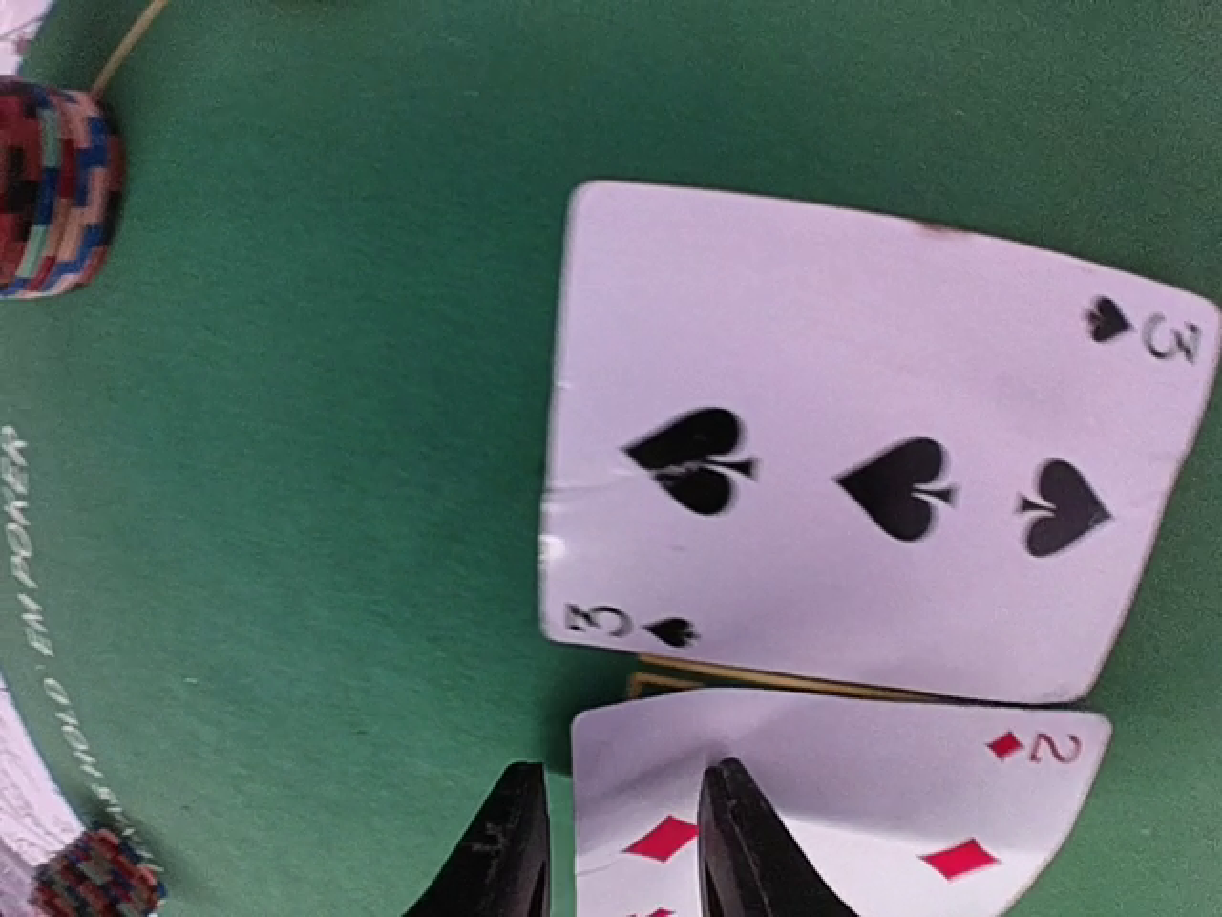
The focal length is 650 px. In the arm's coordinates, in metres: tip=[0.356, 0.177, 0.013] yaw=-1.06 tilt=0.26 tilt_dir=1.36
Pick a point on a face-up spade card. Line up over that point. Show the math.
Face-up spade card: at (863, 447)
Going straight down, the gripper lands at: (623, 787)
Gap right in the picture ~ 0.031 m
Gap up in the picture ~ 0.055 m
Picture right, in the arm's axes = (cos(yaw), sin(yaw)) = (cos(-1.06), sin(-1.06)) = (0.489, -0.872)
Picture up, in the arm's axes = (-sin(yaw), cos(yaw)) = (0.872, 0.489)
Move = gap right * picture right + gap up * picture up = 0.031 * (0.489, -0.872) + 0.055 * (0.872, 0.489) = (0.063, 0.000) m
New position = tip + move = (0.356, 0.177) + (0.063, 0.000) = (0.419, 0.177) m
Distance to move = sqrt(0.063**2 + 0.000**2) = 0.063 m
Already lined up (within 0.02 m)? 0.063 >= 0.02, so no
